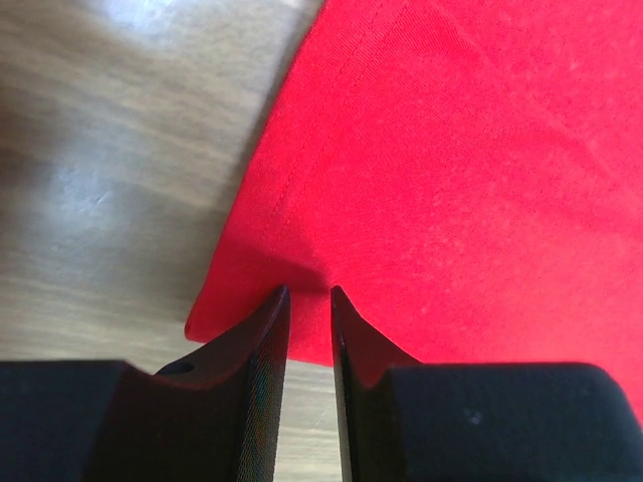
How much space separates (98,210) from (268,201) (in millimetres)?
53

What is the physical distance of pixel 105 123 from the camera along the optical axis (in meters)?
0.11

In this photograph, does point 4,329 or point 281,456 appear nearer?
point 4,329

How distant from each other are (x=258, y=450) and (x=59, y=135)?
0.10 metres

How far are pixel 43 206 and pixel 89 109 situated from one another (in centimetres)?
3.3

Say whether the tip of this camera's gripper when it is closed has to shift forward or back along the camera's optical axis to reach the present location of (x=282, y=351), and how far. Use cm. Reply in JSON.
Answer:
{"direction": "back", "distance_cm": 2.6}

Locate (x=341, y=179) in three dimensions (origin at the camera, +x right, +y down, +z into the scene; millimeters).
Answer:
(6, -24, 141)

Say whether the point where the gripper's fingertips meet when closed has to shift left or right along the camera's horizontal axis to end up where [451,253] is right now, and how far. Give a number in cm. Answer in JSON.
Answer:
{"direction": "right", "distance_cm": 6.1}

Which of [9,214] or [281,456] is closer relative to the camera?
[9,214]

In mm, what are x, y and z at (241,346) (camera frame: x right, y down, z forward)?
(-19, 23, 88)

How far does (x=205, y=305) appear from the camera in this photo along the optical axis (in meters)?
0.14

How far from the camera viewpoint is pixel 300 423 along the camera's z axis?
0.19 metres

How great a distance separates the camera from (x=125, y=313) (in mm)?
138

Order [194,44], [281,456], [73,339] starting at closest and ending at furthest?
[194,44] → [73,339] → [281,456]

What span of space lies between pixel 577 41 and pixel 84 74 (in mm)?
170

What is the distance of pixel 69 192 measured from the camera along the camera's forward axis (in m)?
0.12

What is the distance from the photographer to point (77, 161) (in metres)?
0.11

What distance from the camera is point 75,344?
13.7 centimetres

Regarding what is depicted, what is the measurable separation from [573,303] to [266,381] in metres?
0.18

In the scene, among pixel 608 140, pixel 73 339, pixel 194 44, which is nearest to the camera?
pixel 194 44

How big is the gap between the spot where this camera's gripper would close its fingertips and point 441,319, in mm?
71

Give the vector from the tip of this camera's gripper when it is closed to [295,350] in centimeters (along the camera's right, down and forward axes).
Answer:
(-0.5, 2.5, 1.5)

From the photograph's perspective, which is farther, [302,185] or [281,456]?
[281,456]

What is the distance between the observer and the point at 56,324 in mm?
132

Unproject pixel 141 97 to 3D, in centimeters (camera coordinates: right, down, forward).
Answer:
(-5.3, -4.3, 11.3)

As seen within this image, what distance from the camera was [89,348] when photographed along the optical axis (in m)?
0.14

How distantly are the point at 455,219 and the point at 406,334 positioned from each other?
0.186ft
